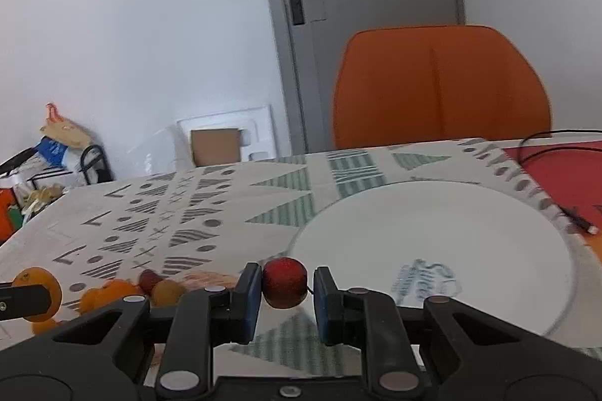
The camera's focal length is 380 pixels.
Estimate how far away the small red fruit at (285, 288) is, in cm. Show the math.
Real size: about 1.8 cm
Edges: (285, 257), (285, 309)
Size in pixels = 309 - 257 = 52 px
Depth = focal length * real size / size in pixels = 380 * 1.8 / 52 = 13.2 cm
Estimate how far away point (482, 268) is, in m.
0.252
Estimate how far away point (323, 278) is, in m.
0.115
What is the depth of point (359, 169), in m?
0.455
